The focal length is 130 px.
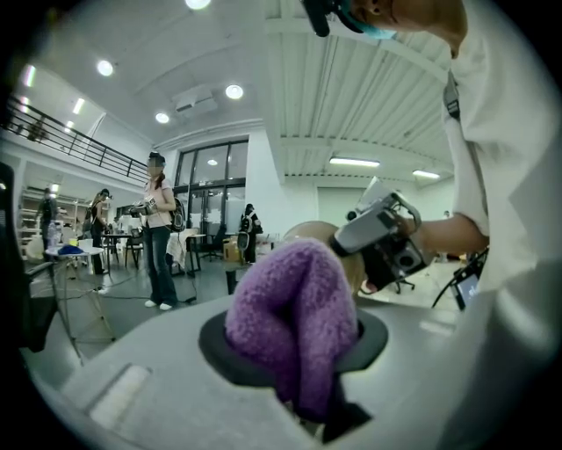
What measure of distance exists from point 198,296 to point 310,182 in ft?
13.999

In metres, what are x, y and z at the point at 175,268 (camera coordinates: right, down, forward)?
(-2.303, 0.940, 2.171)

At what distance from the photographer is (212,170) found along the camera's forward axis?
477.4 centimetres

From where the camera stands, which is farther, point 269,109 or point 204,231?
point 204,231

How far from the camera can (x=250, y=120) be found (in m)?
4.043

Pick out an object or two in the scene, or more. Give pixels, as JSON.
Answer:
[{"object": "bowl", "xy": [307, 233]}, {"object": "cloth", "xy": [294, 321]}]

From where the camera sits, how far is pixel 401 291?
171.1cm

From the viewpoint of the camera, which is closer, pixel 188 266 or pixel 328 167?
pixel 188 266

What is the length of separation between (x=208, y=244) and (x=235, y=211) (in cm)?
150.0

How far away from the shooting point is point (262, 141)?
14.515 ft

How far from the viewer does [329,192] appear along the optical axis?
4501mm

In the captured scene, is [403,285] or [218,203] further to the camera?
[218,203]

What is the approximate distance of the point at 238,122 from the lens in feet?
13.290

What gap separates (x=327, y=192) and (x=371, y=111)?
120.32 inches

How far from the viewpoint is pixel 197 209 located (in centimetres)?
465.3

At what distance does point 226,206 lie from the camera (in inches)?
182.21

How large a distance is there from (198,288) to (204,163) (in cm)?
525.4

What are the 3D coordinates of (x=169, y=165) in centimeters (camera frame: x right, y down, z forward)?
(-508.1, -248.0, 437.2)
